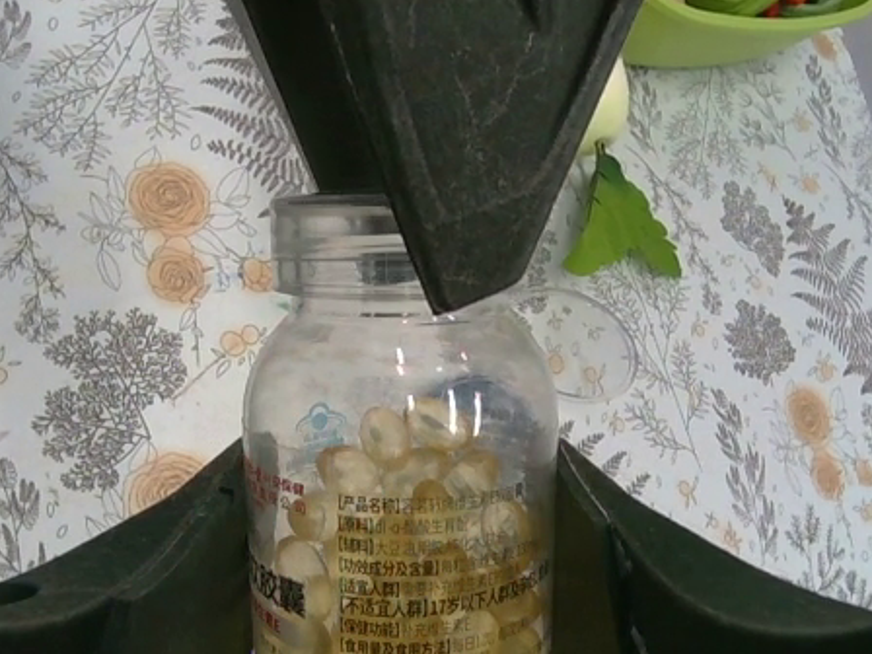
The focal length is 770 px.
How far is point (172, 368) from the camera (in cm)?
35.2
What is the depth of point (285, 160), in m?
0.41
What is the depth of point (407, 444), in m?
0.10
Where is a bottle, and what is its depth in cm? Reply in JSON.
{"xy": [401, 429], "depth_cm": 10.1}
